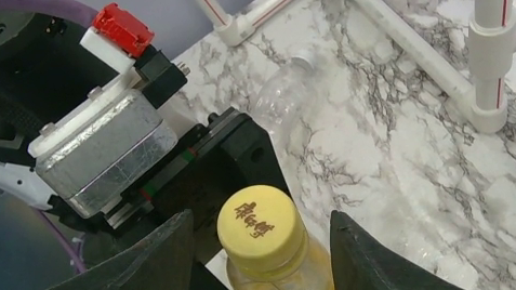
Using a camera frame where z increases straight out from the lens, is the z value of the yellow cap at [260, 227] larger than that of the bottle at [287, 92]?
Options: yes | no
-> no
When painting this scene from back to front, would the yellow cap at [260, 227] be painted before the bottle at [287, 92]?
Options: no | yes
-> no
